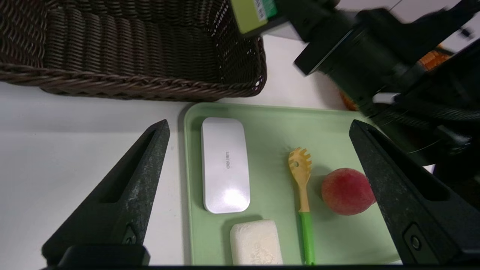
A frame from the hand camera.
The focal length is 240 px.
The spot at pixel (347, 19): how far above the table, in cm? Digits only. 23.1
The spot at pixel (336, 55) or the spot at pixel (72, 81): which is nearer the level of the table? spot at pixel (72, 81)
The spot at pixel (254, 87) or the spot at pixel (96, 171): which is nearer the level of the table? spot at pixel (96, 171)
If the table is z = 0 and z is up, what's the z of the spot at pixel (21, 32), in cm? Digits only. 4.6
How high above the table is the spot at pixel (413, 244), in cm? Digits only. 27.3
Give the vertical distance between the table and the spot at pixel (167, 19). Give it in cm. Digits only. 2.2
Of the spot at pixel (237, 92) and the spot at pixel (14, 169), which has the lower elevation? spot at pixel (14, 169)
